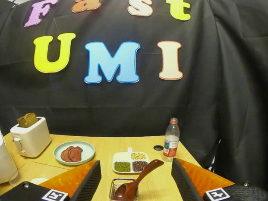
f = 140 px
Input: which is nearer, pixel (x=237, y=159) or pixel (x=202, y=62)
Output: pixel (x=237, y=159)
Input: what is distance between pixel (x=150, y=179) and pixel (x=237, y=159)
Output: approximately 0.525 metres
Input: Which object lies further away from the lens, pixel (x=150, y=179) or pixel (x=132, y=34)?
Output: pixel (x=132, y=34)
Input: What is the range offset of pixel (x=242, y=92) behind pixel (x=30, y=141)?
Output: approximately 0.130 metres
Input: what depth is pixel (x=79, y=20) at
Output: approximately 0.790 metres
